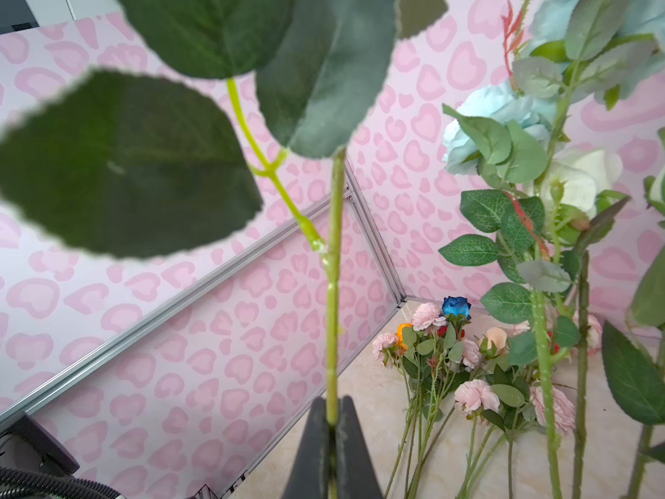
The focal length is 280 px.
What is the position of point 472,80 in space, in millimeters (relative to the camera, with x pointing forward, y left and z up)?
(515, -252, 285)

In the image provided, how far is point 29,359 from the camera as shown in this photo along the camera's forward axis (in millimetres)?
518

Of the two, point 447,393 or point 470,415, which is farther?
point 447,393

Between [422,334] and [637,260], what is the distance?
0.387 meters

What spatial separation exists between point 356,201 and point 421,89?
35.1cm

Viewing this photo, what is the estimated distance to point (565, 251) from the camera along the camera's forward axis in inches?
7.10

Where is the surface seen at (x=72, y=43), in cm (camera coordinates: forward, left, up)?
(55.8, 51.5, 38.1)

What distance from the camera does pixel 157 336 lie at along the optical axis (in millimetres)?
626

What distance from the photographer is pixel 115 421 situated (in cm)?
58.5

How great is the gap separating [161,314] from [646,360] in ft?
2.327

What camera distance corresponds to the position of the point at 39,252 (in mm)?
528

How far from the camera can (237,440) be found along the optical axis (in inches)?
28.18

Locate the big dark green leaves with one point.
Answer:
(120, 164)

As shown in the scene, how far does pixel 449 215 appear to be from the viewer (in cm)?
69.1

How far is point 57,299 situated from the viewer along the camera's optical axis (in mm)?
540

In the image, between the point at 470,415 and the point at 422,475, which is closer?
the point at 422,475

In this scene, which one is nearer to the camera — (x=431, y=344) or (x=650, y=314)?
(x=650, y=314)

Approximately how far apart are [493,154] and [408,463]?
517mm
